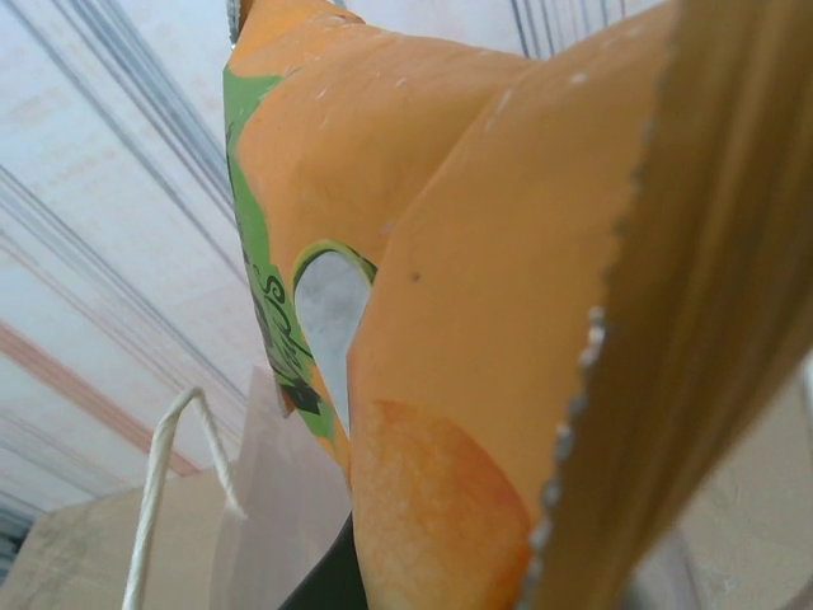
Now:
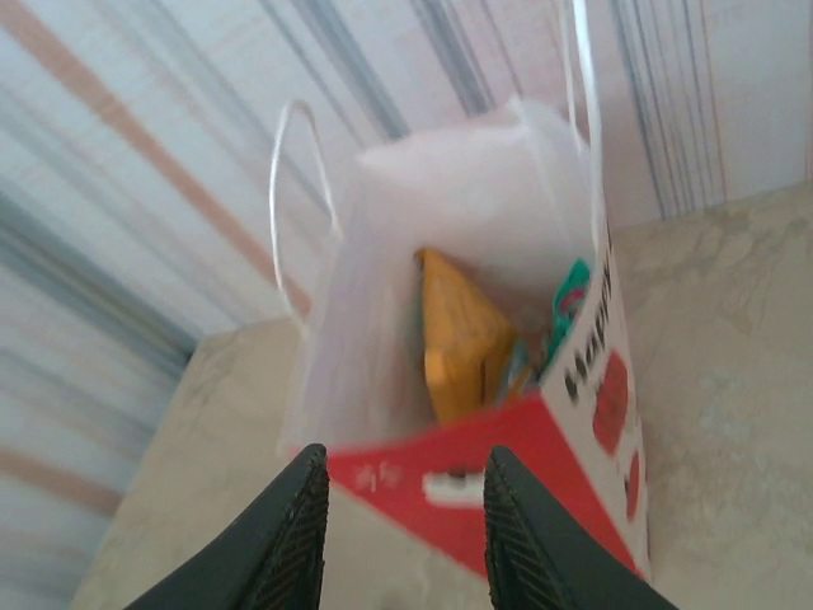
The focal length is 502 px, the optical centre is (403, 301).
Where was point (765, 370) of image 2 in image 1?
[760, 561]
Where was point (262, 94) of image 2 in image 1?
[119, 238]
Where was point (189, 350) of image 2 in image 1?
[21, 534]
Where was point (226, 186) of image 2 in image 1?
[71, 342]
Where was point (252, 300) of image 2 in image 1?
[111, 467]
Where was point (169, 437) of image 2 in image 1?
out of view
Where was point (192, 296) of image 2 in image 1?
[23, 469]
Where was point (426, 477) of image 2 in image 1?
out of view
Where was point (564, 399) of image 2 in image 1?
moved
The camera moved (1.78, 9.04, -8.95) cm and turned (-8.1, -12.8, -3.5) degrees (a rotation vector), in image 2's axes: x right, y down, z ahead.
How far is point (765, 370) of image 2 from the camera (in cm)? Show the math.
Match in image 1: (760, 561)
Lens distortion: small
Corrected for the turn = (760, 561) rotated by (8.1, 12.8, 3.5) degrees = (909, 546)
Shift in y = 546 − 370 = 176 px
Pixels from centre = 546 − 301 = 245 px
Depth = (focal length × move down − pixels from centre × move ahead) / shift = (502 × 9.04 − 245 × (-8.95)) / 176 = (4538.08 − (-2192.75)) / 176 = 6730.83 / 176 = 38.2 cm
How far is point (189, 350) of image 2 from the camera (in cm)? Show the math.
Match in image 1: (21, 534)
Lens distortion: small
Corrected for the turn = (21, 534) rotated by (8.1, 12.8, 3.5) degrees = (178, 413)
Shift in y = 413 − 350 = 63 px
Pixels from centre = 413 − 301 = 112 px
Depth = (focal length × move down − pixels from centre × move ahead) / shift = (502 × 9.04 − 112 × (-8.95)) / 63 = (4538.08 − (-1002.4)) / 63 = 5540.48 / 63 = 87.9 cm
